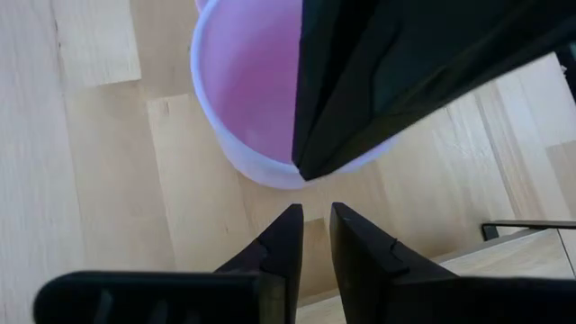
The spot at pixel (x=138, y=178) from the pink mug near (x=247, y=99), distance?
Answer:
Estimated: 8.6 cm.
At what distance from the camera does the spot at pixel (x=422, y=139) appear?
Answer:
Depth: 21.4 cm.
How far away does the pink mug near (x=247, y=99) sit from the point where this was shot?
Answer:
19.5 cm.
